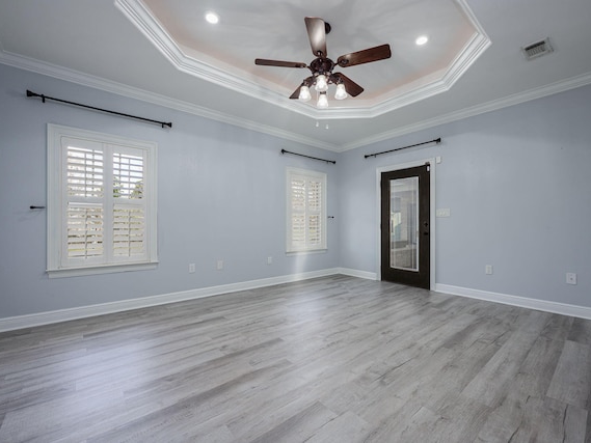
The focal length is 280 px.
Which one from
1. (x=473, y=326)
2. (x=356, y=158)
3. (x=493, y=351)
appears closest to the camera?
(x=493, y=351)

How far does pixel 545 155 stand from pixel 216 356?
14.3 feet

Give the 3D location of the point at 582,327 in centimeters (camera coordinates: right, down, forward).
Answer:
(298, 110, 280)

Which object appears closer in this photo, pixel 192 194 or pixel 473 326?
pixel 473 326

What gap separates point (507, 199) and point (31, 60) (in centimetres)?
582

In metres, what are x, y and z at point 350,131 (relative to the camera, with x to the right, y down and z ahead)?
(1.01, -1.64, 5.03)

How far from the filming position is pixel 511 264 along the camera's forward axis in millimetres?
3633

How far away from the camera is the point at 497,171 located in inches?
149

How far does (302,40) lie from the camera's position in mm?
2989

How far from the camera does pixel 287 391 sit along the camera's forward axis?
1.78m

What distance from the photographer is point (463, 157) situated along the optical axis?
4113mm

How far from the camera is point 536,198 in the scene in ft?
11.3

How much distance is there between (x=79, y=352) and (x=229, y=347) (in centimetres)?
123

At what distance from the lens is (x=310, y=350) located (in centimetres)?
235

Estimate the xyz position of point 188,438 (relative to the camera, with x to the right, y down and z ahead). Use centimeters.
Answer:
(-53, 108, 140)

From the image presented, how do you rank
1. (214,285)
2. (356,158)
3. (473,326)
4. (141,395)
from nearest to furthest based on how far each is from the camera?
(141,395)
(473,326)
(214,285)
(356,158)

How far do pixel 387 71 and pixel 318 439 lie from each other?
12.8ft

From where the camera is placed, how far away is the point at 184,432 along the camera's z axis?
144 cm

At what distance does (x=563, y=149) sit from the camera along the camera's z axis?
10.7 ft

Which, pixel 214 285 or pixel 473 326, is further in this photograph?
pixel 214 285

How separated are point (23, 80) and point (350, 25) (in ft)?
11.3

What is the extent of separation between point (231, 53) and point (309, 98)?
110cm

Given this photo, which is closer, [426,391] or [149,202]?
[426,391]
